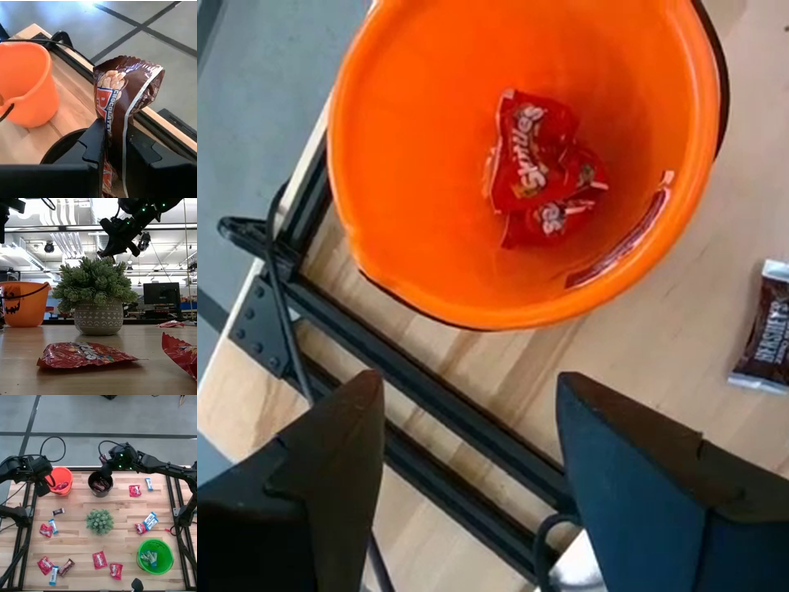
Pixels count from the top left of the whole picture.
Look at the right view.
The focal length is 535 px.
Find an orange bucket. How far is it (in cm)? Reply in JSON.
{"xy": [404, 181], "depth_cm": 29.0}
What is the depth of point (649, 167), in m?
0.258
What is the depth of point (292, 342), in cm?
39.9
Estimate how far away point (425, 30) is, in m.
0.257
